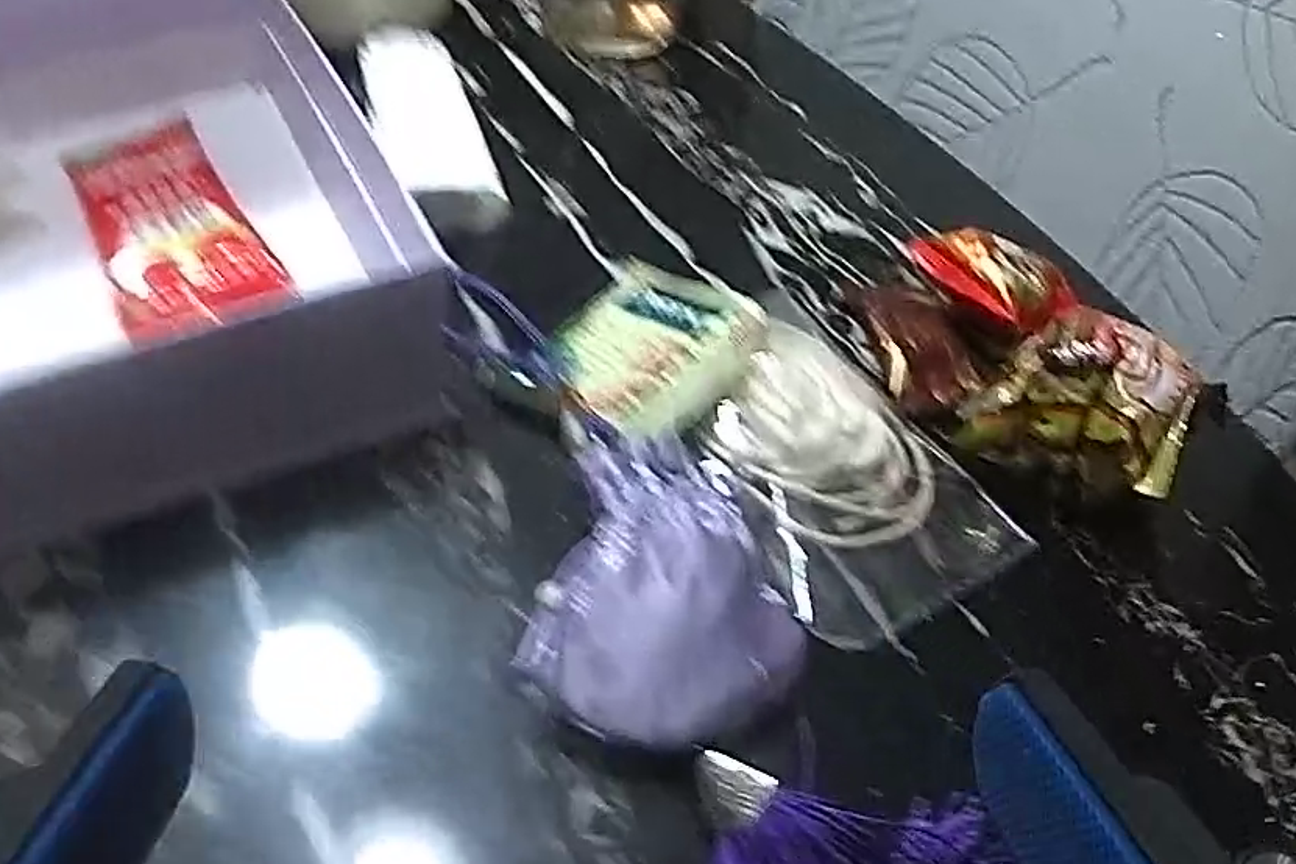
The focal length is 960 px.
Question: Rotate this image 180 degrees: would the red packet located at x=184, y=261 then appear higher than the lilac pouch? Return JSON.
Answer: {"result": "no"}

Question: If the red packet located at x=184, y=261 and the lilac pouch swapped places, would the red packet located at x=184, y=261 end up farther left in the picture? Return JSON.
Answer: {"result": "no"}

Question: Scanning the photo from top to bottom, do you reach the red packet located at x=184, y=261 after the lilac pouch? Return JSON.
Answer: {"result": "no"}

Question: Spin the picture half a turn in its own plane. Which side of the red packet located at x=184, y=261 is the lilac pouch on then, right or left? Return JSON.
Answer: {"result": "left"}

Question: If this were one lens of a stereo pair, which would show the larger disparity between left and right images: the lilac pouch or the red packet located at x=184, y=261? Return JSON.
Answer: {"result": "the lilac pouch"}

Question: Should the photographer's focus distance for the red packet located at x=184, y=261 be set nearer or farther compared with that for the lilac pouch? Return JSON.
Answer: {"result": "farther"}

